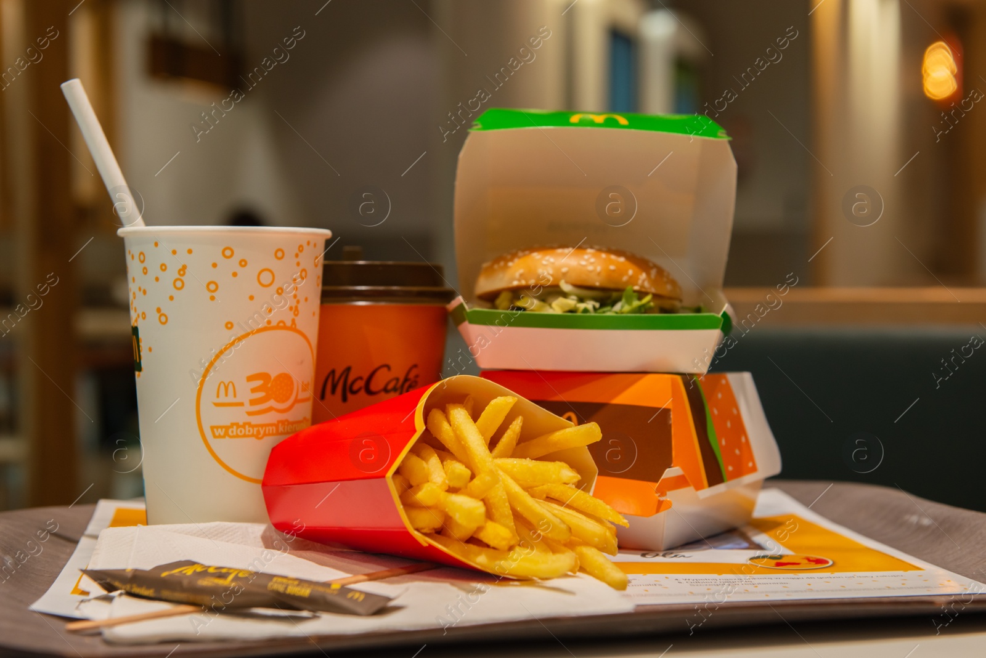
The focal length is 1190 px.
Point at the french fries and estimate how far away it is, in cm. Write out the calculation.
Pixel: (507, 495)
Edges: (414, 445), (625, 575)
Size in pixels = √((625 - 414)² + (575 - 445)²) = 248 px
Physical size ≈ 9.4 cm
Distance from the camera = focal length × physical size / size in pixels = 1190 × 9.4 / 248 = 45.1 cm
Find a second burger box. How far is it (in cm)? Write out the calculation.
Pixel: (665, 447)
Edges: (485, 373), (757, 491)
Size in pixels = √((757 - 485)² + (491 - 373)²) = 296 px
Physical size ≈ 13.1 cm
Distance from the camera = focal length × physical size / size in pixels = 1190 × 13.1 / 296 = 52.7 cm
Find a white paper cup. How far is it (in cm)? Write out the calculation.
Pixel: (220, 360)
Edges: (196, 522), (235, 227)
Size in pixels = √((235 - 196)² + (522 - 227)²) = 298 px
Physical size ≈ 12.9 cm
Distance from the camera = focal length × physical size / size in pixels = 1190 × 12.9 / 298 = 51.5 cm
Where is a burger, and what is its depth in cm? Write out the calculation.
Pixel: (578, 282)
Edges: (477, 278), (680, 288)
Size in pixels = √((680 - 477)² + (288 - 278)²) = 203 px
Physical size ≈ 9.8 cm
Distance from the camera = focal length × physical size / size in pixels = 1190 × 9.8 / 203 = 57.4 cm
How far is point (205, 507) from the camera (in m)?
0.521
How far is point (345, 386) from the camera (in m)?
0.573
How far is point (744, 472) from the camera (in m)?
0.558
